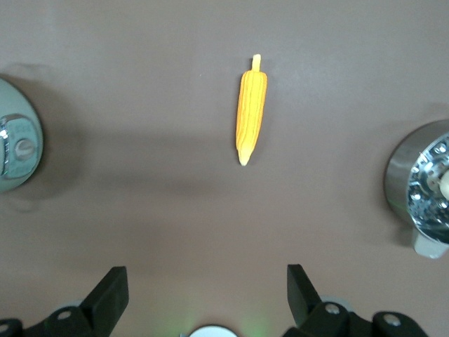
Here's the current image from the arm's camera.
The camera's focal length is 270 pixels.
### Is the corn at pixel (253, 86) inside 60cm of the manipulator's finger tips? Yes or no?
yes

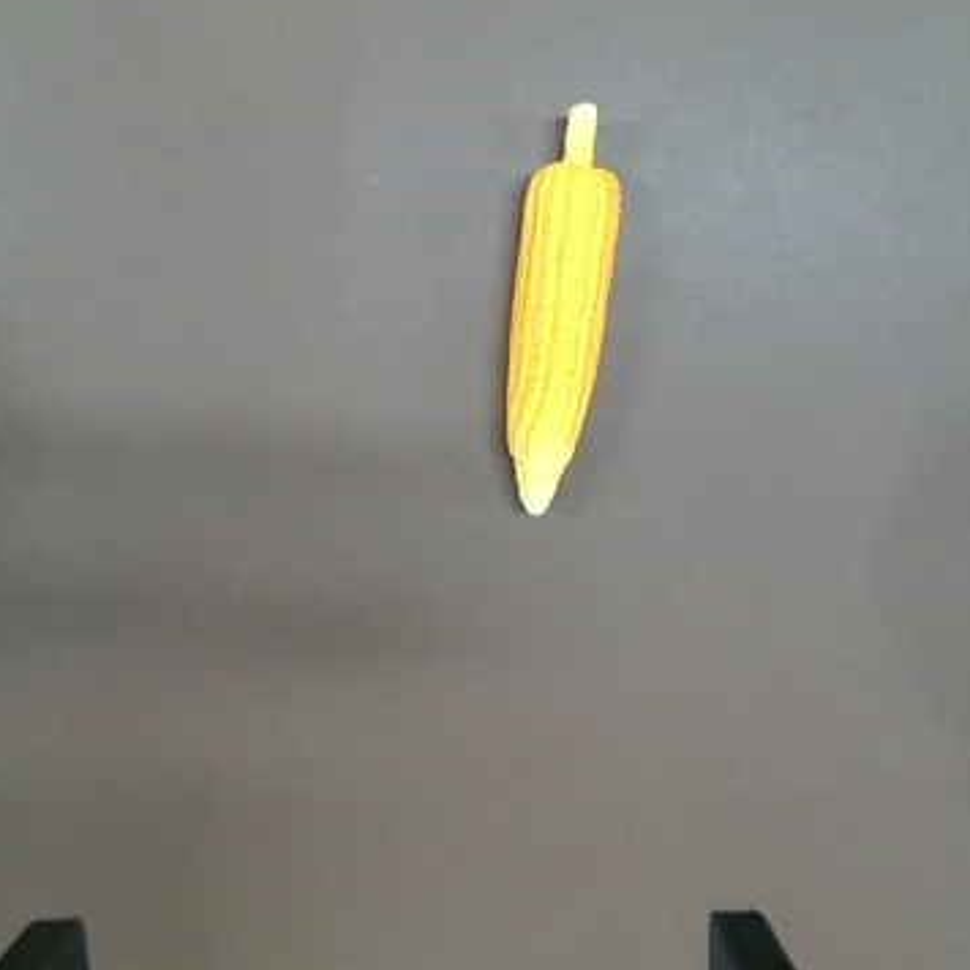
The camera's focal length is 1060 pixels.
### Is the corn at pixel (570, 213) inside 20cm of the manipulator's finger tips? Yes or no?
no

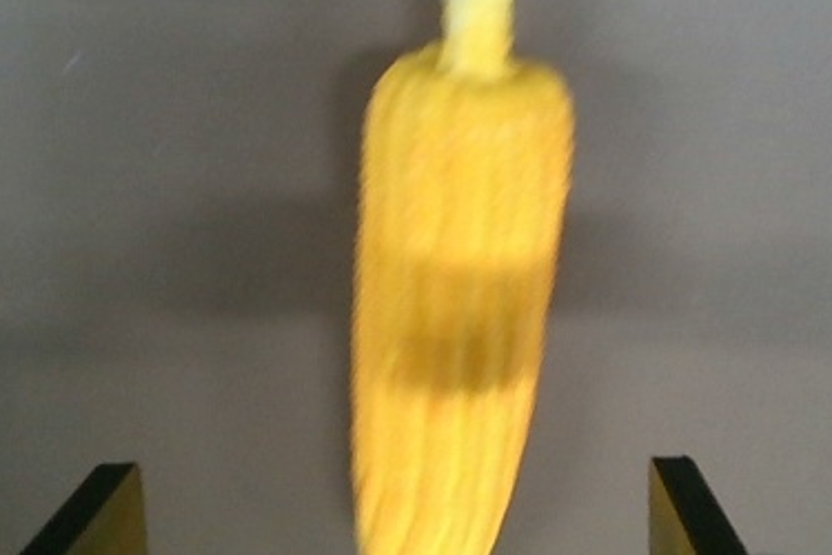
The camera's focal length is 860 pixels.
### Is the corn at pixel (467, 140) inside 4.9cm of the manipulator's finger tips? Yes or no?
no

